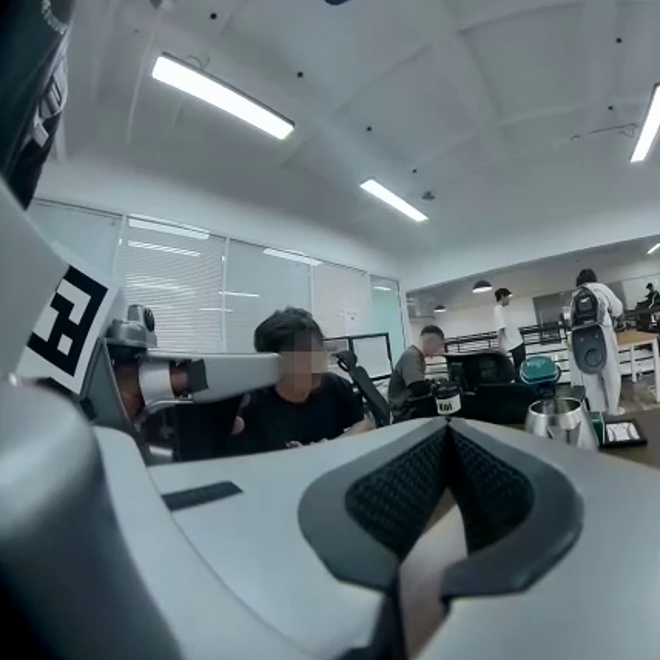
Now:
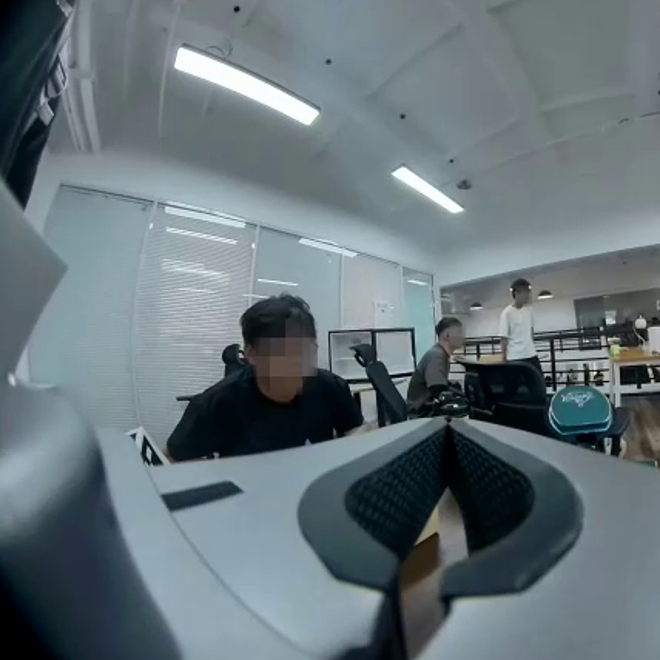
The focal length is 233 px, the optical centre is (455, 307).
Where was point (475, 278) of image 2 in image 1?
[439, 282]
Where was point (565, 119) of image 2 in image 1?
[522, 133]
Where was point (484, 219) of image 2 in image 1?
[447, 227]
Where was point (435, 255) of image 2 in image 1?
[400, 261]
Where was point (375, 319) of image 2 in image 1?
[345, 326]
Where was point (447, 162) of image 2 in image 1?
[411, 173]
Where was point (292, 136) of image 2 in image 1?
[259, 147]
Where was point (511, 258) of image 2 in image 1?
[473, 262]
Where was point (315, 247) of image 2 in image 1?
[282, 258]
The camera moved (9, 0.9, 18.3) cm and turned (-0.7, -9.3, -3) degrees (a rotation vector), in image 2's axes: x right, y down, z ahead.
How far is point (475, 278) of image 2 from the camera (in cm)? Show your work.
Same point in image 1: (439, 282)
Lens distortion: small
Corrected for the turn = (439, 282) rotated by (0.7, 9.3, 3) degrees = (478, 279)
Parallax in x = 478 - 475 = 3 px, too small to triangulate
Estimated depth ~ 430.3 cm
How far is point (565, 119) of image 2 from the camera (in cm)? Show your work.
Same point in image 1: (522, 133)
Lens distortion: too large to triangulate
Estimated depth ~ 241.8 cm
